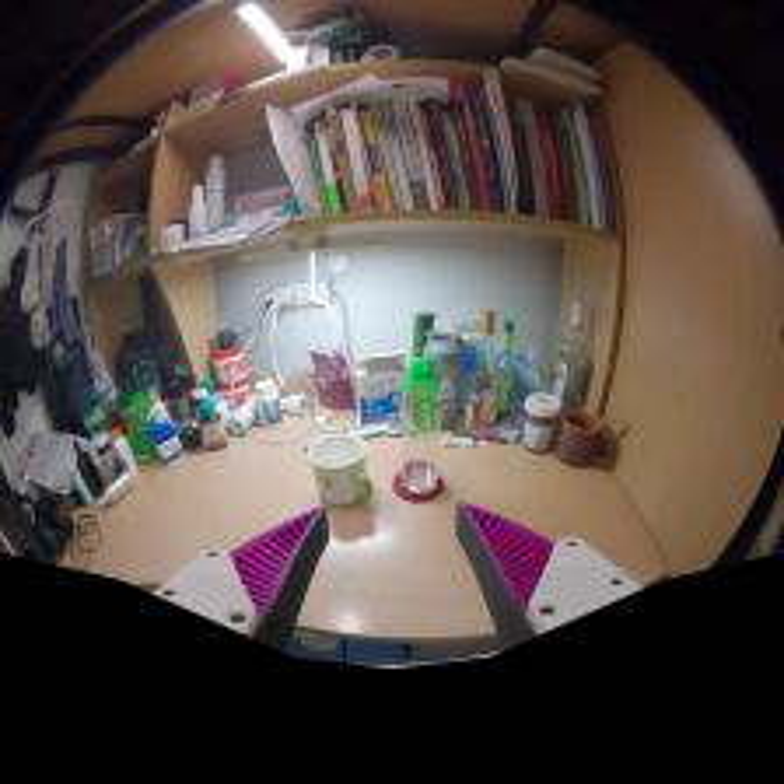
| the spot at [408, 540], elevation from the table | 0 mm |
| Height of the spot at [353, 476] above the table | 65 mm |
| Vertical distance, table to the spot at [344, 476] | 70 mm |
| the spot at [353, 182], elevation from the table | 529 mm |
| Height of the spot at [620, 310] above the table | 317 mm |
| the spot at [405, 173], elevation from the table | 547 mm |
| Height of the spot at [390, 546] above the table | 0 mm |
